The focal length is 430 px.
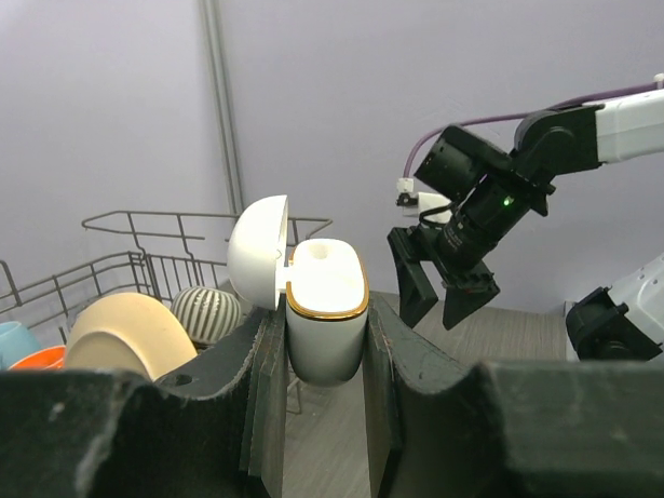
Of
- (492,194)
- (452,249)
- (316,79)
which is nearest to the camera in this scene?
(492,194)

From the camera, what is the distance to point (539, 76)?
67.2cm

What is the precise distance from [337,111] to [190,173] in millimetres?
336

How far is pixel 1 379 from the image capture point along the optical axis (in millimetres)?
34

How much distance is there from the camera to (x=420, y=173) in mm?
439

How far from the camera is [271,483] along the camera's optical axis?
9.2 cm

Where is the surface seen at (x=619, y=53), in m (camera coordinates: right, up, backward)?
(0.428, 0.291, -0.619)

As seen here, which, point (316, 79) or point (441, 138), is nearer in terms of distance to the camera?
point (441, 138)

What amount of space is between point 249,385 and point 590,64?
0.763 metres

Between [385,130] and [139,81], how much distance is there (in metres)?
0.465

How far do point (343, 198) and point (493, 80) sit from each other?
1.179 feet

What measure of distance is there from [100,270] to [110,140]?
226 millimetres

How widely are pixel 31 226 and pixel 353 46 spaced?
0.623m

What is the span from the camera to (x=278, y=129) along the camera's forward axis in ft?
3.032

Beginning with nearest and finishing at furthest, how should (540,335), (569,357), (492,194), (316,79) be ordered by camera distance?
(492,194) → (569,357) → (540,335) → (316,79)

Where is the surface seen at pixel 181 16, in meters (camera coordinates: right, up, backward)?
(-0.301, 0.465, -0.842)

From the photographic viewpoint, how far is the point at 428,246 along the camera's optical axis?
48.7cm

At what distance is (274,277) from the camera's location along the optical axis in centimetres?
11.9

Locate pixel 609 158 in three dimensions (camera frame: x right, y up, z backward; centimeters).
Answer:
(24.6, 8.1, -37.0)

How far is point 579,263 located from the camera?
738 mm

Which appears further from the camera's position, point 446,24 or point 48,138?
point 446,24

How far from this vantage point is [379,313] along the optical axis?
11.7 centimetres
